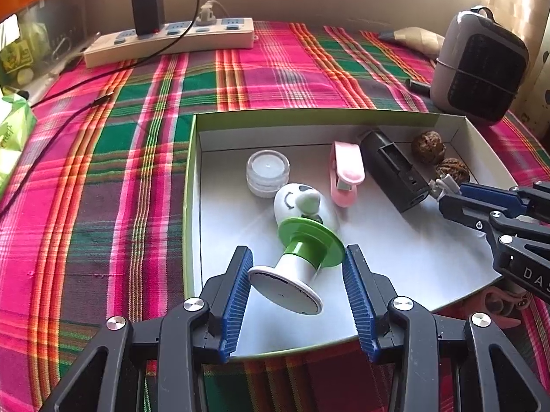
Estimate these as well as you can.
From the image, the width of the small jar is estimated at 26 millimetres.
Along the camera's viewing axis, the small jar is 164 millimetres out.
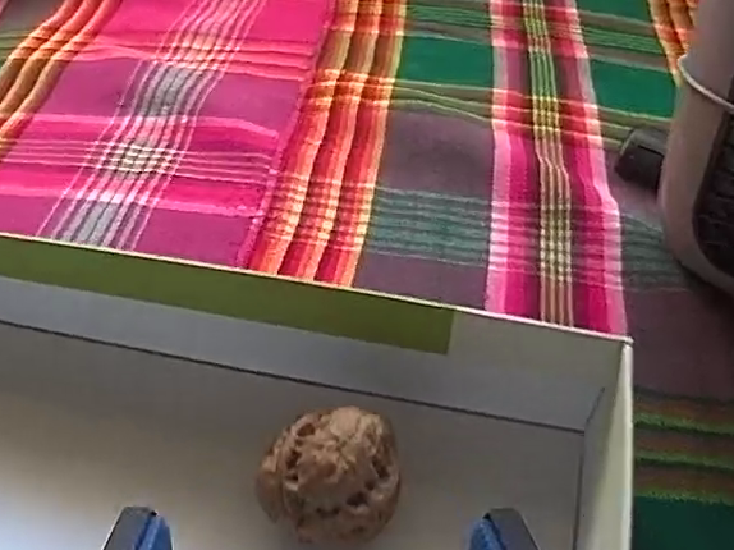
From the image, the width of the brown wrinkled walnut @ <329, 480> is estimated at 28 millimetres.
Along the camera's viewing axis, the brown wrinkled walnut @ <329, 480> is 147 millimetres out.
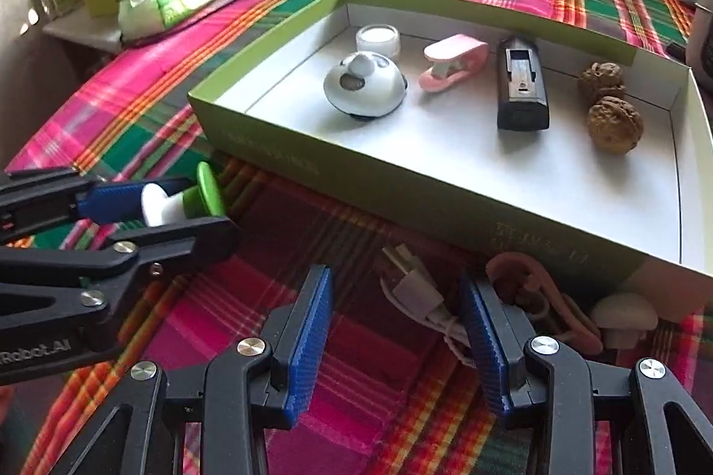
From the image, the width of the pink clip @ <458, 55> is estimated at 25 millimetres.
Along the camera's viewing axis, the plaid cloth is 92 millimetres out.
